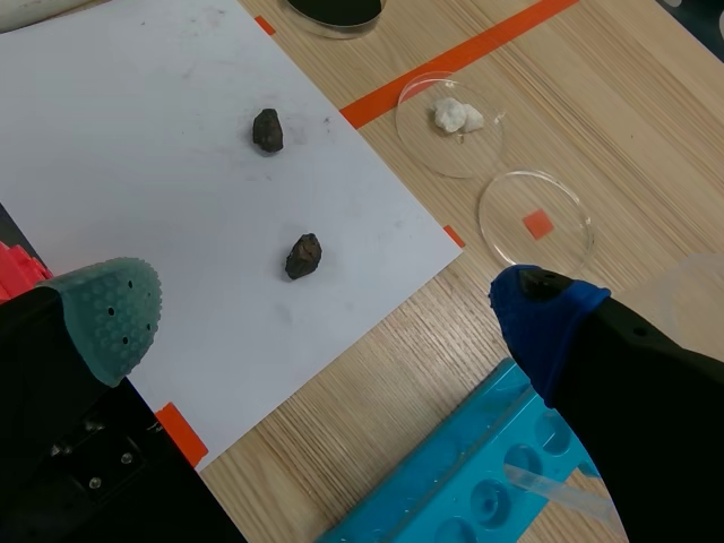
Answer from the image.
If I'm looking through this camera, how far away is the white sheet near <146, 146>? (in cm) 28.9 centimeters
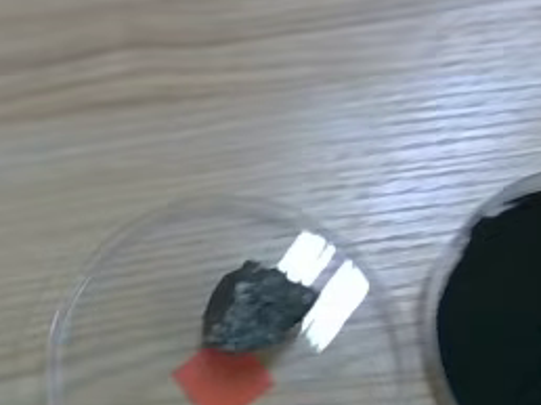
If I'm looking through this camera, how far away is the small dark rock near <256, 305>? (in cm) 20.4 centimeters
